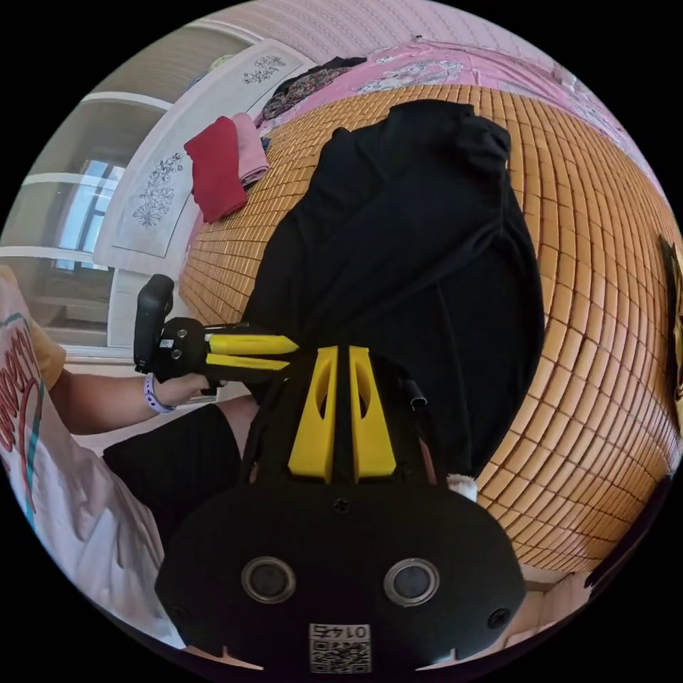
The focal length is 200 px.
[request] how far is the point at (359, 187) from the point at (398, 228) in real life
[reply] 0.104 m
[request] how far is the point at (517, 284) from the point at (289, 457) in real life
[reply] 0.223 m
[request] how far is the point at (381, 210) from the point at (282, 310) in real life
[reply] 0.195 m
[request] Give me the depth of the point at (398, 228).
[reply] 0.204 m
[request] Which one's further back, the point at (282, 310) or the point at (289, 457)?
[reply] the point at (282, 310)
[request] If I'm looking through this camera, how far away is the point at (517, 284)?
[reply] 0.140 m
